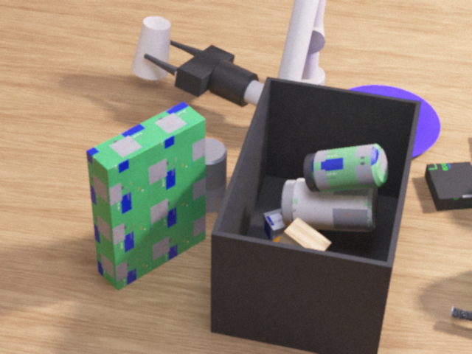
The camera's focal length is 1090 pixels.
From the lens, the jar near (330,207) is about 1.75 meters away.
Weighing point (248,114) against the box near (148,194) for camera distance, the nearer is the box near (148,194).
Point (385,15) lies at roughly 2.36 meters from the camera.
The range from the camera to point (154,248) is 1.77 meters.
